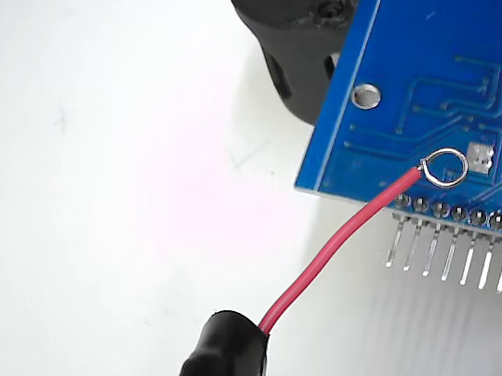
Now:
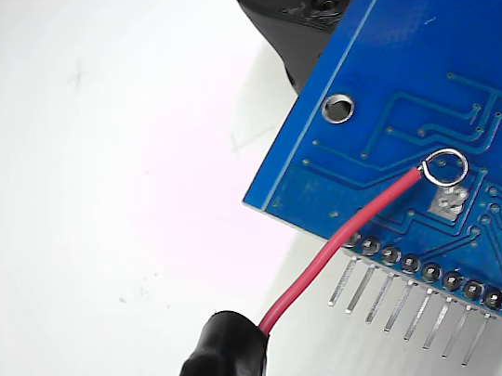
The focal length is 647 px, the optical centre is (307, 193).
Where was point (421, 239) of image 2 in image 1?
[463, 192]
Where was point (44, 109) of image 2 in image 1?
[31, 155]
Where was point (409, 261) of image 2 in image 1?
[459, 210]
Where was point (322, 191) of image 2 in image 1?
[367, 166]
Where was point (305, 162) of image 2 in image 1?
[346, 144]
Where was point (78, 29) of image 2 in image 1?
[54, 76]
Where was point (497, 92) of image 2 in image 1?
[500, 66]
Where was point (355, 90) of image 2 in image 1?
[378, 79]
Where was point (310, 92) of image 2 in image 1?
[338, 85]
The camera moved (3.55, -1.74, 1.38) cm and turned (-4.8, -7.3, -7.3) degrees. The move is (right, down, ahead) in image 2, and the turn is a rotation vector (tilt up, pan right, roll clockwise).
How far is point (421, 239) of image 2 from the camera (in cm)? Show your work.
Match in image 1: (463, 192)
Lens distortion: too large to triangulate
Estimated depth ≈ 14.1 cm
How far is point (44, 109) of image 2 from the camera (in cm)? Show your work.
Match in image 1: (31, 155)
Lens distortion: too large to triangulate
Estimated depth ≈ 29.3 cm
